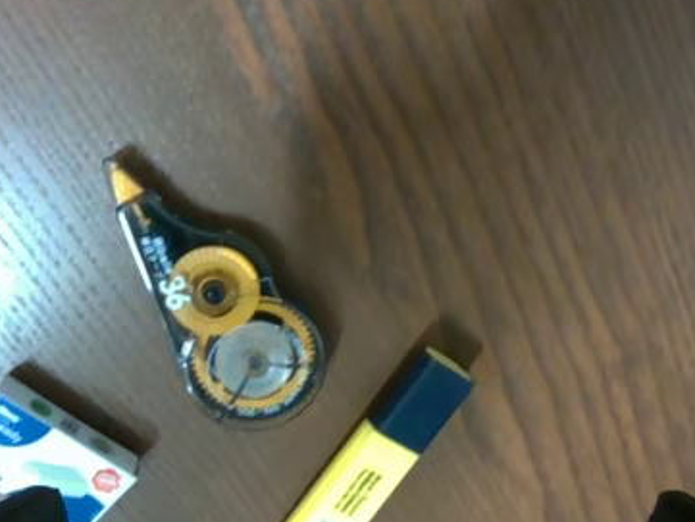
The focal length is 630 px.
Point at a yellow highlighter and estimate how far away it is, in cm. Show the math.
Position in the image: (378, 455)
Edge pixels: (331, 463), (381, 502)
Size in the image = sqrt((381 - 331)**2 + (502 - 463)**2) = 63 px
True size ~ 2.4 cm
Distance = focal length * true size / size in the image = 630 * 2.4 / 63 = 24.0 cm
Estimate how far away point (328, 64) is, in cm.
19.4
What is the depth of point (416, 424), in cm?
22.2
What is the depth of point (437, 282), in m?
0.224
